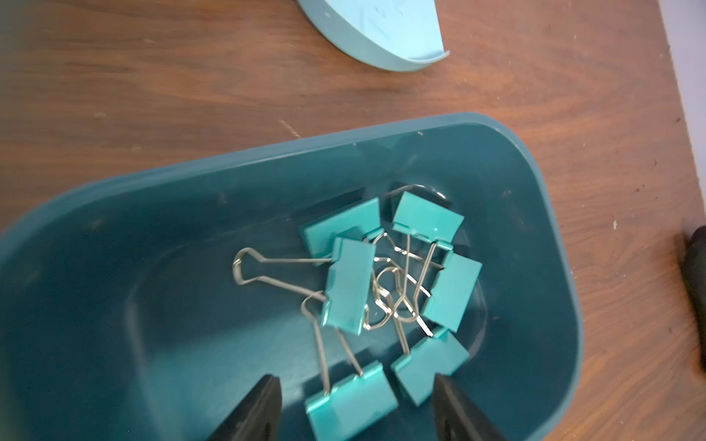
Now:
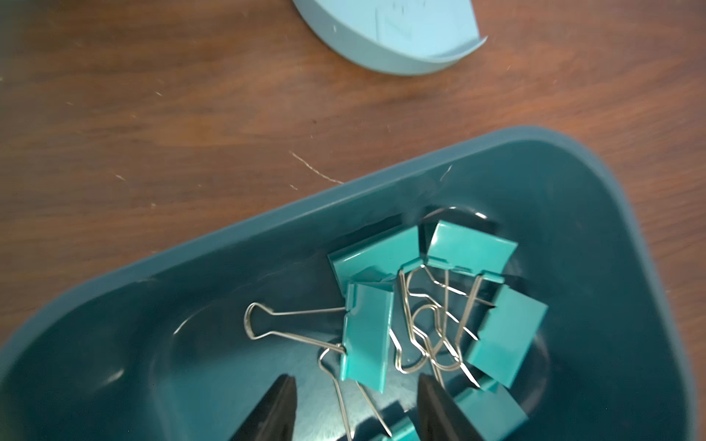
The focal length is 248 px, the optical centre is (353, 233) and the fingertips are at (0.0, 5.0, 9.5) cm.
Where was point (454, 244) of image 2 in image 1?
[416, 213]
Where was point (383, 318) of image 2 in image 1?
[366, 267]
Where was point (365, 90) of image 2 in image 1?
[349, 76]
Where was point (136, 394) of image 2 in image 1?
[112, 326]
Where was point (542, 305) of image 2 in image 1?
[478, 264]
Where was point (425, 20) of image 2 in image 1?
[402, 27]
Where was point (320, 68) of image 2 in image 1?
[310, 49]
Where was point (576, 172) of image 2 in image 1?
[511, 157]
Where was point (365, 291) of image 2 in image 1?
[349, 244]
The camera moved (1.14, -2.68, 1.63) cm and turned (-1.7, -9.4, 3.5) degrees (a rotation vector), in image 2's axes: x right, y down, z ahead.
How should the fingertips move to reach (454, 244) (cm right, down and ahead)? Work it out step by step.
Same point in image 1: (416, 213)
Lens distortion: small
Without the rotation = (416, 213) rotated by (1.7, 9.4, -3.5) degrees = (460, 199)
Disparity in y = 199 − 244 = -45 px
Pixels from centre = 199 − 233 = -34 px
Depth = (focal length × move down − pixels from centre × move ahead) / disparity = (248 × (-2.68) − (-34) × 1.63) / (-45) = (-664.64 − (-55.42)) / (-45) = -609.22 / (-45) = 13.5 cm
Right of the camera = (x − centre x) × depth / focal length = (454 − 353) × 13.5 / 248 = 5.5 cm
Down from the camera = (y − centre y) × depth / focal length = (244 − 233) × 13.5 / 248 = 0.6 cm
Offset = (right, down, depth) − fingertips = (5.5, 0.6, 13.5) − (0.0, 5.0, 9.5) = (5.5, -4.4, 4.0) cm
Would closing now pinch that exact spot? no
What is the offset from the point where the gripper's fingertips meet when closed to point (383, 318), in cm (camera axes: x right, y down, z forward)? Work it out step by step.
Same point in image 1: (366, 267)
Lens distortion: small
Without the rotation = (366, 267) rotated by (1.7, 9.4, -3.5) degrees = (409, 258)
Disparity in y = 258 − 318 = -60 px
Pixels from centre = 258 − 233 = 25 px
Depth = (focal length × move down − pixels from centre × move ahead) / disparity = (248 × (-2.68) − 25 × 1.63) / (-60) = (-664.64 − 40.75) / (-60) = -705.39 / (-60) = 11.8 cm
Right of the camera ≈ 1.5 cm
Down from the camera ≈ 3.8 cm
Offset = (right, down, depth) − fingertips = (1.5, 3.8, 11.8) − (0.0, 5.0, 9.5) = (1.5, -1.2, 2.3) cm
Would closing now pinch that exact spot? no
